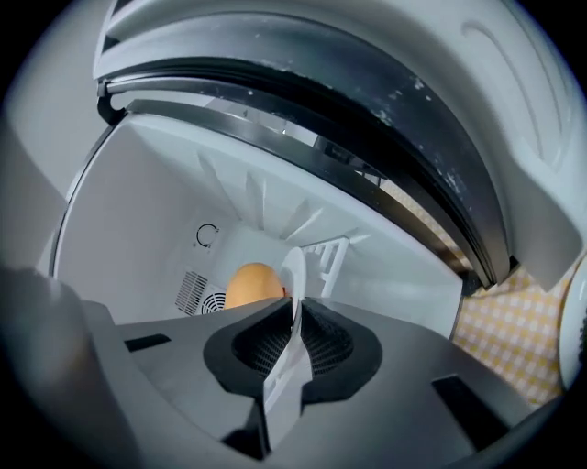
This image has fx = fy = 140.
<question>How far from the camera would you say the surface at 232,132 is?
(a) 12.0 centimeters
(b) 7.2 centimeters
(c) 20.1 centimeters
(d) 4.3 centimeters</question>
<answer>(b) 7.2 centimeters</answer>
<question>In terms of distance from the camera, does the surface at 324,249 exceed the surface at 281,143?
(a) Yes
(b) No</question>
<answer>(a) Yes</answer>
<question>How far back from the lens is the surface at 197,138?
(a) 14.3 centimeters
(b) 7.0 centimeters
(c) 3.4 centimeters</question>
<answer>(b) 7.0 centimeters</answer>
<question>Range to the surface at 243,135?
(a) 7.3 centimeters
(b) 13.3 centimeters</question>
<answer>(a) 7.3 centimeters</answer>
